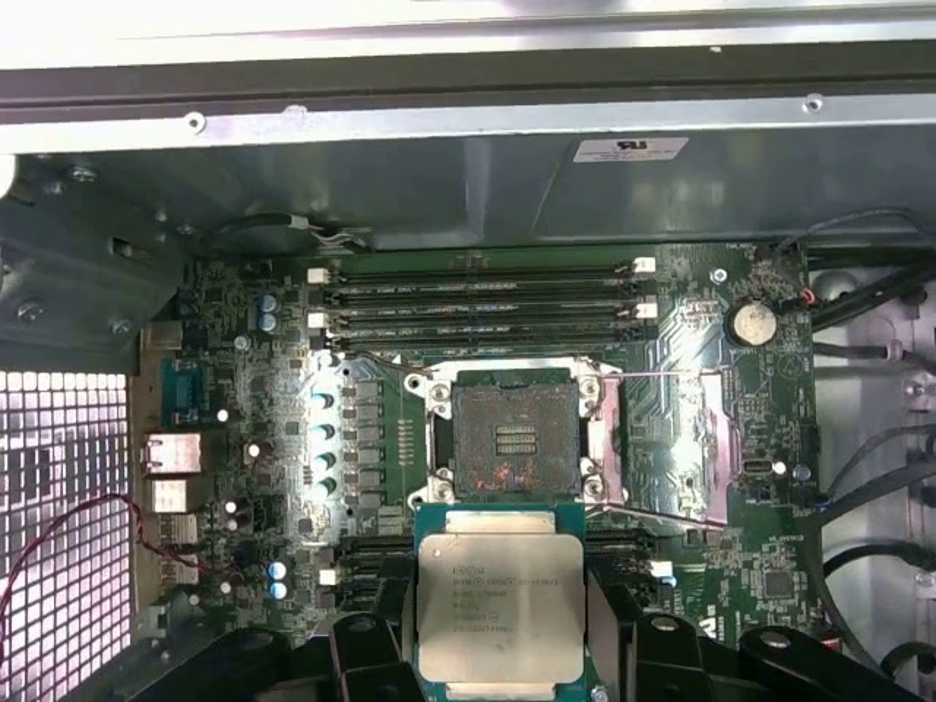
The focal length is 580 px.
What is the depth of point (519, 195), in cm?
20.7
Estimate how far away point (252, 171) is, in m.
0.179
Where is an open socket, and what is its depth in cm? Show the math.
Pixel: (514, 439)
Opposite edges: (425, 434), (617, 429)
Apparent span = √((617 - 425)² + (434 - 429)²) = 192 px
True span ≈ 8.9 cm
Distance from the camera = focal length · true span / apparent span = 580 · 8.9 / 192 = 26.9 cm
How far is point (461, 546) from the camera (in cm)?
14.7
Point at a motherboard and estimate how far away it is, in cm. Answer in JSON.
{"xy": [262, 424], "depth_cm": 27.7}
